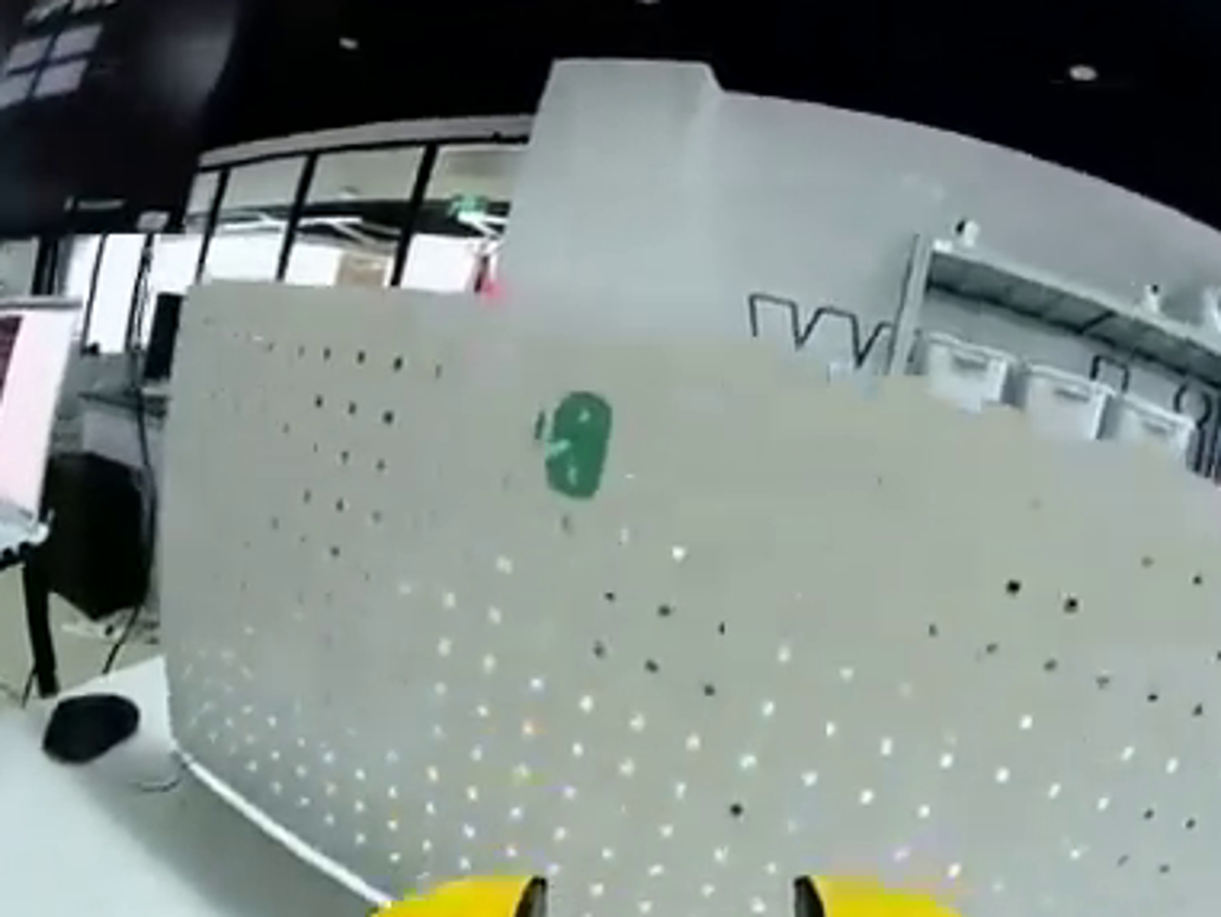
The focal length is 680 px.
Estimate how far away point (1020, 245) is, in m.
2.193
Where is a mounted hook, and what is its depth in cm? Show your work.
Position in the image: (572, 440)
Opposite edges: (578, 392), (578, 498)
Size in pixels = 498 - 392 = 106 px
Physical size ≈ 4.3 cm
Depth = focal length * physical size / size in pixels = 680 * 4.3 / 106 = 27.6 cm
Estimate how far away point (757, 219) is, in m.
2.464
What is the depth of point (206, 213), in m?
3.809
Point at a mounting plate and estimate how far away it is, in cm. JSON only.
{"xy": [879, 703], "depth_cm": 25.1}
